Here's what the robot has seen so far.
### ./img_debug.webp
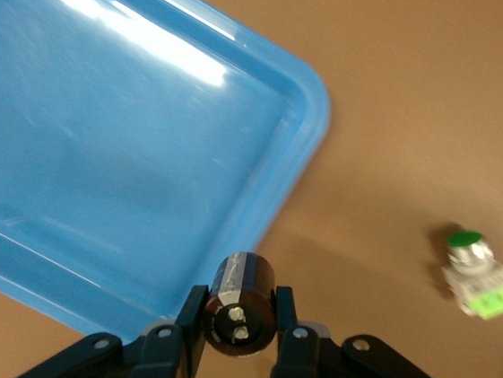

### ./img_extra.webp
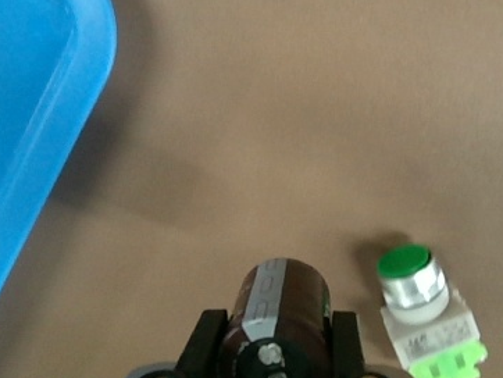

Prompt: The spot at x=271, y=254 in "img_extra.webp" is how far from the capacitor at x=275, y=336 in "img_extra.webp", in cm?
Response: 11.2 cm

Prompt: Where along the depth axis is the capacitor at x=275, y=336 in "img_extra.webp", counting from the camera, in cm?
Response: 13.9 cm

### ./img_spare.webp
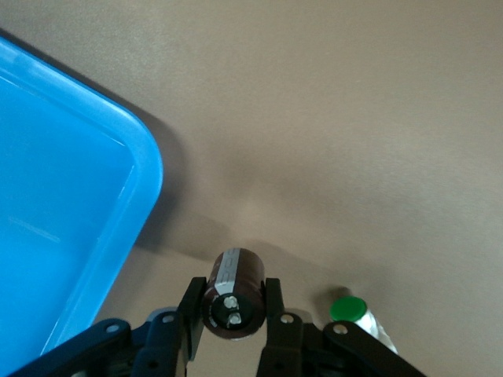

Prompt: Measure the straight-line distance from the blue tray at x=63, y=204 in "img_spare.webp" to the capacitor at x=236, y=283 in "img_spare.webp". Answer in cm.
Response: 13.1 cm

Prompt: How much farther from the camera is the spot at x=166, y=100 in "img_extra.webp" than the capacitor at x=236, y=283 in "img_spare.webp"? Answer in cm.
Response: 9.1 cm

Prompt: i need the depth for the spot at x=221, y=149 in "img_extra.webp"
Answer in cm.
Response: 23.6 cm

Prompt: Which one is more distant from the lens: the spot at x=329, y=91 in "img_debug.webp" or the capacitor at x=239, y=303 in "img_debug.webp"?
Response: the spot at x=329, y=91 in "img_debug.webp"

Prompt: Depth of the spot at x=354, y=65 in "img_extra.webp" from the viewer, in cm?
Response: 22.3 cm

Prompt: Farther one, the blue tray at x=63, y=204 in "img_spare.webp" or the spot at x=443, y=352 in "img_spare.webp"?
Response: the spot at x=443, y=352 in "img_spare.webp"

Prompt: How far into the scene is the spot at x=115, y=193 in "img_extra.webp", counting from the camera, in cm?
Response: 24.3 cm

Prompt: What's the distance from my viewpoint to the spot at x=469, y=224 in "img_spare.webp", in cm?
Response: 20.9 cm

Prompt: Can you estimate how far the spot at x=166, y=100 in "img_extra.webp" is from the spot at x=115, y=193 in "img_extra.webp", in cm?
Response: 4.7 cm

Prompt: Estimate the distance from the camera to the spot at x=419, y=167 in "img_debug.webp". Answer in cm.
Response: 27.0 cm

